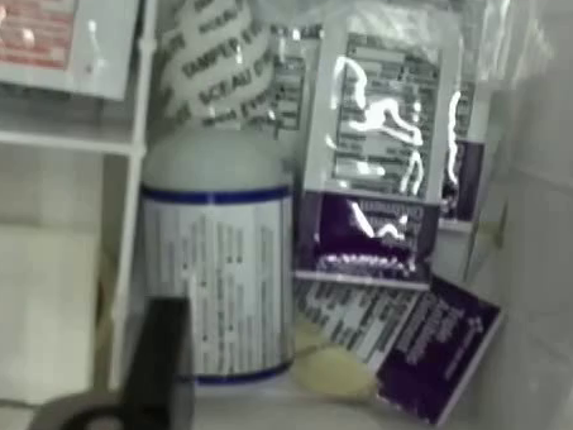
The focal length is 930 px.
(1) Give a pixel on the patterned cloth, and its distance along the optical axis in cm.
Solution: Not in frame
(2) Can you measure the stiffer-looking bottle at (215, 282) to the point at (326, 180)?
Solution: 3.8 cm
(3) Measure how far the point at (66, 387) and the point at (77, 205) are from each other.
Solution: 4.2 cm
